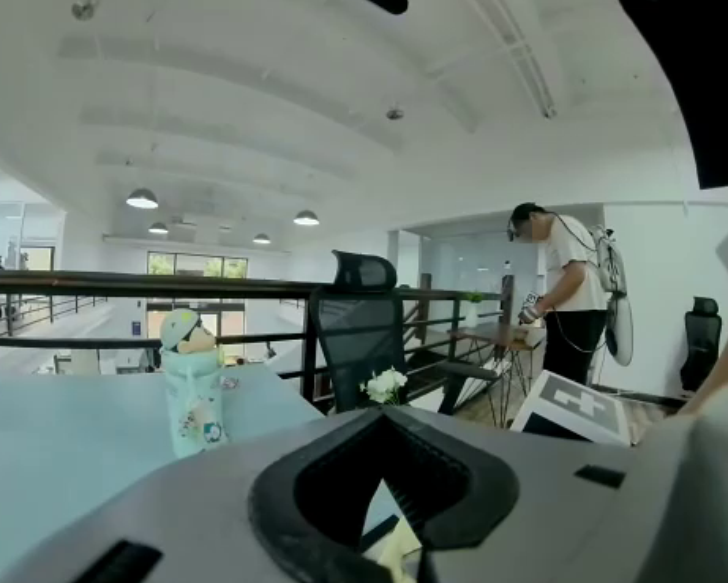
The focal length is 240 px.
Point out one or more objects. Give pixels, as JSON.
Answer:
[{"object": "standing person", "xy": [566, 300]}]

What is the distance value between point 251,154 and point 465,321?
4.577m

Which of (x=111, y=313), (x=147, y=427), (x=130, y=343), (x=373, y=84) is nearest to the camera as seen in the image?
(x=147, y=427)

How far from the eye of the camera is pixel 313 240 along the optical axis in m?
6.079

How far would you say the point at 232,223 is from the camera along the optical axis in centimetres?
550.2

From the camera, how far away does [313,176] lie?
499.6 cm

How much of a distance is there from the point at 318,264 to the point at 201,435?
5857 mm

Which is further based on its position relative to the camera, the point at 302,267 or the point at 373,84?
the point at 302,267

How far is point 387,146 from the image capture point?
13.372 feet

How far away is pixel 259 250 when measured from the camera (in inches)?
231.93

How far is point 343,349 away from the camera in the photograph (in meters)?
0.844

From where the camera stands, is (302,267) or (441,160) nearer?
(441,160)

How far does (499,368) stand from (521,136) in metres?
3.146

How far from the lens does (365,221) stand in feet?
16.836

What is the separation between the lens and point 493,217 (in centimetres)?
347.8

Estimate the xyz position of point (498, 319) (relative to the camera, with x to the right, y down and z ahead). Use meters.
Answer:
(1.806, 0.377, 3.047)

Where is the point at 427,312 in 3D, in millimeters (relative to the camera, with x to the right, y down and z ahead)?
(1115, 358, 4175)

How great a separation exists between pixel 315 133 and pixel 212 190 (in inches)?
115.31
